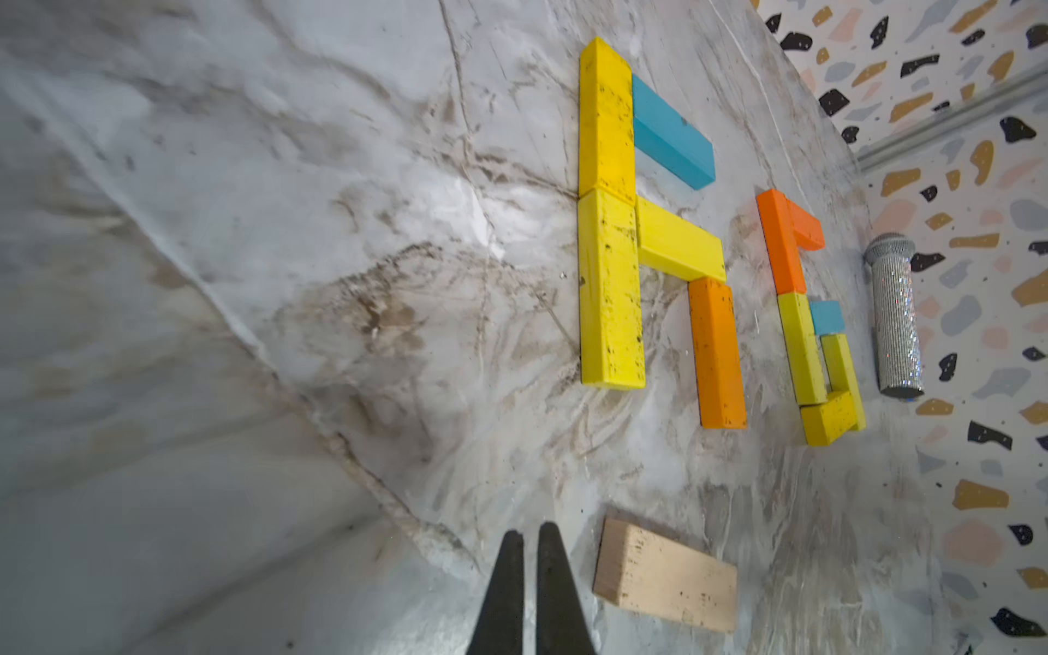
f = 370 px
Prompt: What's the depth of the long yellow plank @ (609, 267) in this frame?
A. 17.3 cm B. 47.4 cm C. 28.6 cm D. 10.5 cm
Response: A

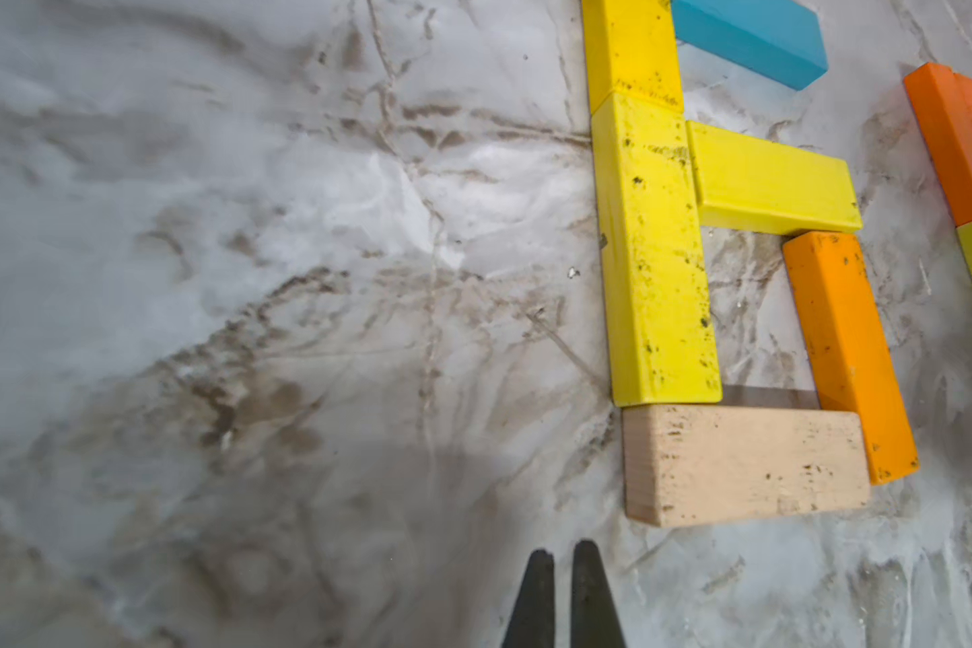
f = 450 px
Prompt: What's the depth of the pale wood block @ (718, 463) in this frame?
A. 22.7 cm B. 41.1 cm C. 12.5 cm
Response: C

